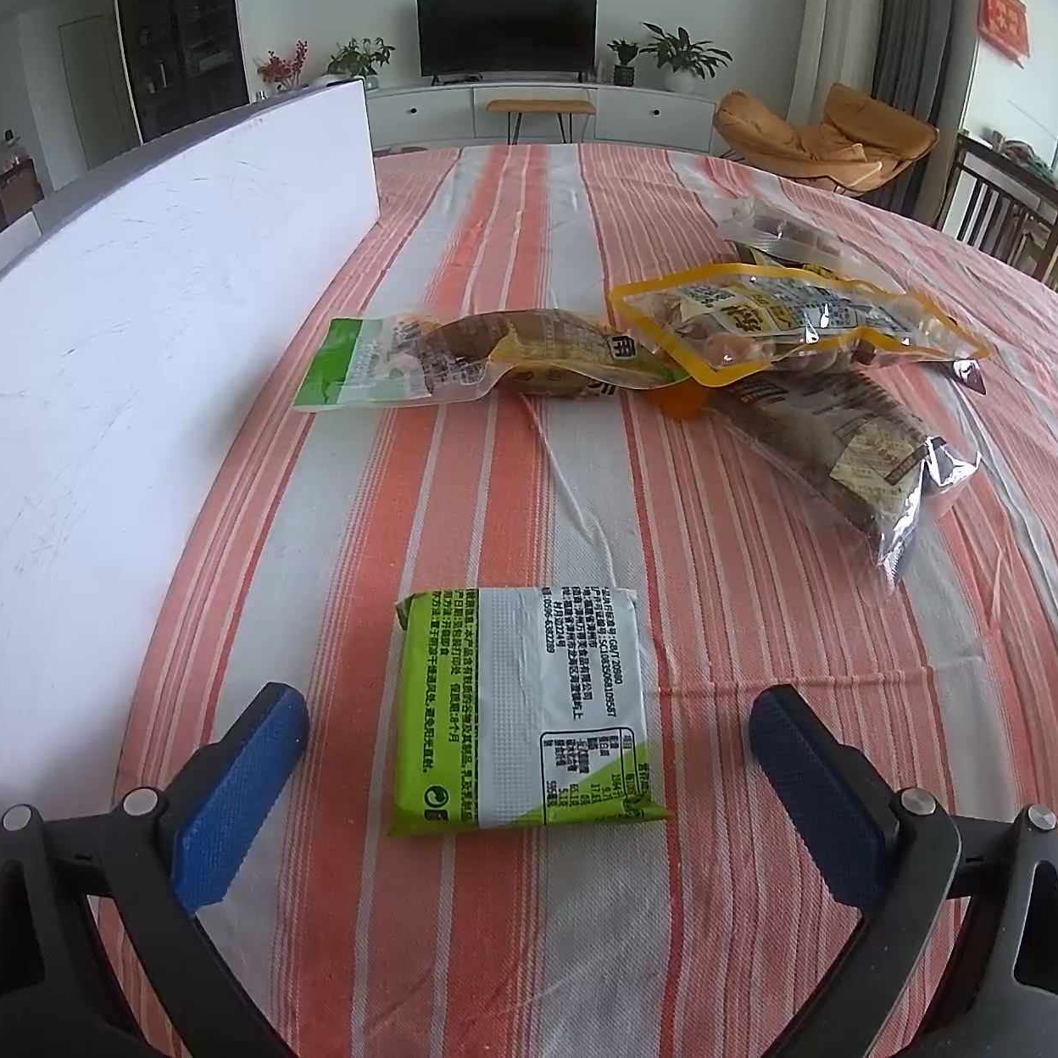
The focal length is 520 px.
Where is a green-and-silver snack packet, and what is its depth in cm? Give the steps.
Pixel: (520, 711)
Edge pixels: (397, 714), (643, 699)
Apparent span = √((643 - 397)² + (714 - 699)²) = 246 px
True span ≈ 4.7 cm
Depth = focal length · true span / apparent span = 520 · 4.7 / 246 = 9.9 cm
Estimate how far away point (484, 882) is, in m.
0.090
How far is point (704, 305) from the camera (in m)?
0.165
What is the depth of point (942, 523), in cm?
14.3
